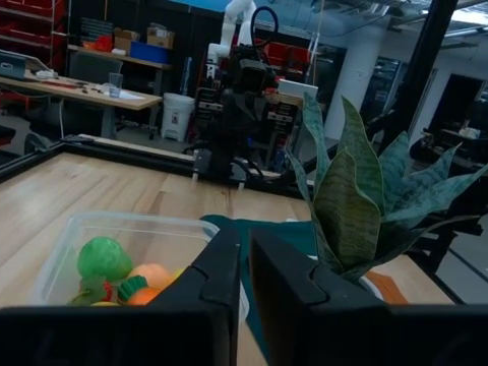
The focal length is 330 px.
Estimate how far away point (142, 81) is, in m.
4.655
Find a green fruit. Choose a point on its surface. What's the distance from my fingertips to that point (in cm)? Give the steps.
Where the fingertips would meet: pixel (245, 243), depth ~ 11.0 cm
Green fruit: pixel (105, 262), depth ~ 33.7 cm
Ahead = object depth - fingertip depth = 33.7 - 11.0 = 22.7 cm
Right of the fingertips ~ -12.3 cm
Down from the fingertips ~ 6.0 cm
Straight-line distance = sqrt(ahead**2 + right**2 + down**2) = sqrt(22.7**2 + (-12.3)**2 + 6.0**2) = 26.5 cm
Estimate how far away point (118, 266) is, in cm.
33.8
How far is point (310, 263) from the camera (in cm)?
7.6
